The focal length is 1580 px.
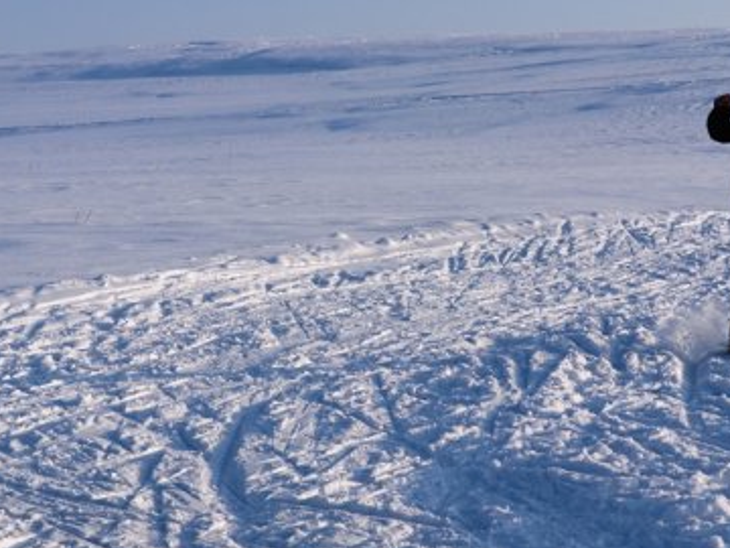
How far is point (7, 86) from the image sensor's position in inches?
1906

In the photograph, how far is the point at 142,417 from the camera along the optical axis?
7233 millimetres

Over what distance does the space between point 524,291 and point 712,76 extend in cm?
2593

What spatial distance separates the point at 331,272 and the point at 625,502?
5950 mm

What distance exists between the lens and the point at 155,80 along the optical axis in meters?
48.1

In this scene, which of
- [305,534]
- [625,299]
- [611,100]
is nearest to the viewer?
[305,534]

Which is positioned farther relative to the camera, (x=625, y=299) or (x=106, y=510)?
(x=625, y=299)

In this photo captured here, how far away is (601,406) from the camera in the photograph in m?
7.17

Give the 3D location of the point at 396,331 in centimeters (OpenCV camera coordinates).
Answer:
(18, 33, 915)

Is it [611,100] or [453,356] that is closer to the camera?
[453,356]

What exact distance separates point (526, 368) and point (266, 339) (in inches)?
67.1

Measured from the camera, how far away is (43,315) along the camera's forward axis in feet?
32.1

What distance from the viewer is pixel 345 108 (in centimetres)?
3420

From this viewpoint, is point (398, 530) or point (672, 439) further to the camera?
point (672, 439)

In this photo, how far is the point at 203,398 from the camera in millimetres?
7581

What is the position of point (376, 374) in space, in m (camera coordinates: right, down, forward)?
(0.06, 0.51, 8.01)

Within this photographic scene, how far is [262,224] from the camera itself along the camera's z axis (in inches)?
573

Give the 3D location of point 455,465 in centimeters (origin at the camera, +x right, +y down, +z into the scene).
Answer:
(36, 76, 630)

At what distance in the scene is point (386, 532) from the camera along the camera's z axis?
5413mm

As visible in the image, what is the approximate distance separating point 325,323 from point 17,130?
973 inches

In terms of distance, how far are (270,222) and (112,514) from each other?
911 centimetres

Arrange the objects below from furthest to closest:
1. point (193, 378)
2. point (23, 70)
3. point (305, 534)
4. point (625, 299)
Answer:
point (23, 70) → point (625, 299) → point (193, 378) → point (305, 534)

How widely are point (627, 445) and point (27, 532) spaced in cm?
242
